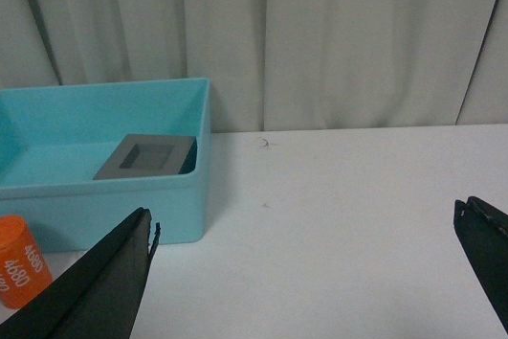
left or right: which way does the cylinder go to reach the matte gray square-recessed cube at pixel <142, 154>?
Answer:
right
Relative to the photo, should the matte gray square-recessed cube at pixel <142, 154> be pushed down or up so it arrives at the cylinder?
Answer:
down
